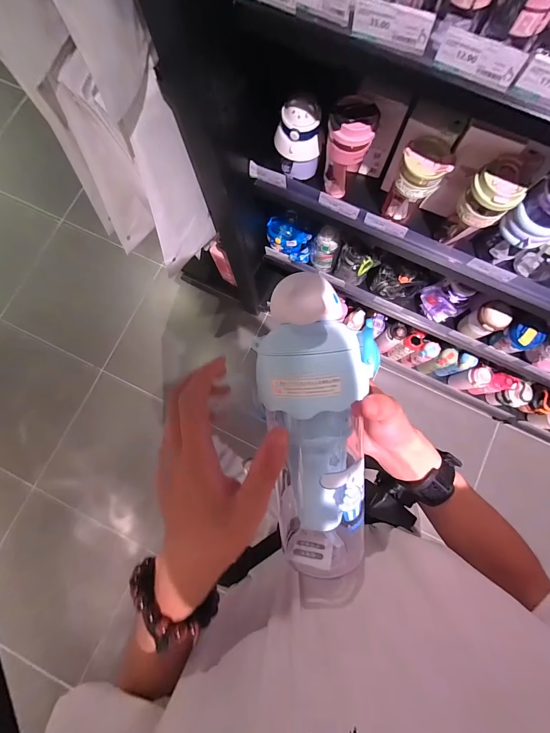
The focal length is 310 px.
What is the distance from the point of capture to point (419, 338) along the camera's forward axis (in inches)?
45.25

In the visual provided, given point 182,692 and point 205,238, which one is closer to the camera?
point 182,692

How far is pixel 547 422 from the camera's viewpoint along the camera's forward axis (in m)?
1.221

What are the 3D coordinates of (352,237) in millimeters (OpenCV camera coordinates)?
(225, -373, 889)

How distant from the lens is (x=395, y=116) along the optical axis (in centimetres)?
59.2

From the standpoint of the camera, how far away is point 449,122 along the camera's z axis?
0.558m

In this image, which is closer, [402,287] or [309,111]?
[309,111]

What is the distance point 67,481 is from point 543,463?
2152 millimetres

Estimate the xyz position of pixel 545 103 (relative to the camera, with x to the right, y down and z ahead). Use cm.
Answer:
(32.6, -31.7, 37.1)

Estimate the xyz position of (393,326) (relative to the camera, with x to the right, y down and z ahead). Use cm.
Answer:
(45.1, -15.1, 116.9)

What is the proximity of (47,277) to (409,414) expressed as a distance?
2.112m

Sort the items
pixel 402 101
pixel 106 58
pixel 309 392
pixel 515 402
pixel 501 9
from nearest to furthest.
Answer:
1. pixel 309 392
2. pixel 501 9
3. pixel 106 58
4. pixel 402 101
5. pixel 515 402

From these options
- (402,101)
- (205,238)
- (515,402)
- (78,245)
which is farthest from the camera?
(78,245)

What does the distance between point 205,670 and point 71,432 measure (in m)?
1.442

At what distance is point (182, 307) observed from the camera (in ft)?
5.053

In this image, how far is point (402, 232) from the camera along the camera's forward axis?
26.63 inches

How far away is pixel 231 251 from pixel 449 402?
1.111 m

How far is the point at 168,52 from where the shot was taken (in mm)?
450

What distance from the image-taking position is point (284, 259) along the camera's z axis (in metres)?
1.036

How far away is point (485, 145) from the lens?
1.718ft

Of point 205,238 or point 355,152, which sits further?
point 205,238

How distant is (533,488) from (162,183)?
183.2 centimetres

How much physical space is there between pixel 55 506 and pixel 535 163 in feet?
6.604
